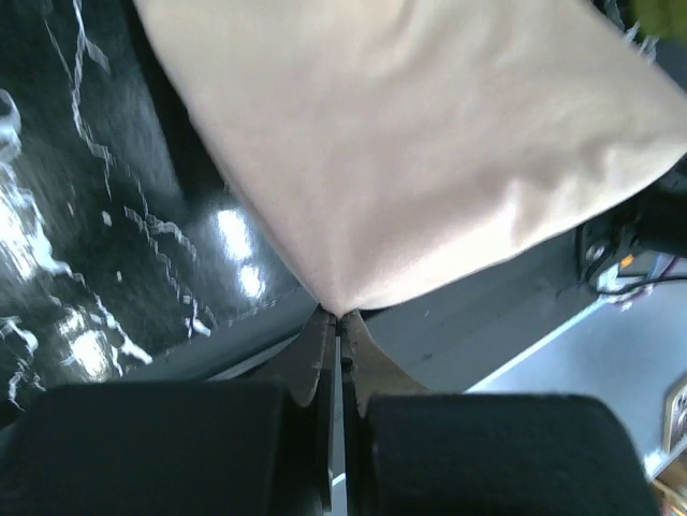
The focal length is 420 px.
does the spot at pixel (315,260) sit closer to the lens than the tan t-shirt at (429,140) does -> yes
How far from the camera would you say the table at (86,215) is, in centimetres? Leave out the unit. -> 19.5
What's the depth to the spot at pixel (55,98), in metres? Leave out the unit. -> 0.176
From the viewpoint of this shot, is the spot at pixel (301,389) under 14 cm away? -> yes
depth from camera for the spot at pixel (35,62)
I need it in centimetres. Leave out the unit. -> 17.0
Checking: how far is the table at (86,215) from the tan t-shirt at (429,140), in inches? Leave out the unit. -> 6.6
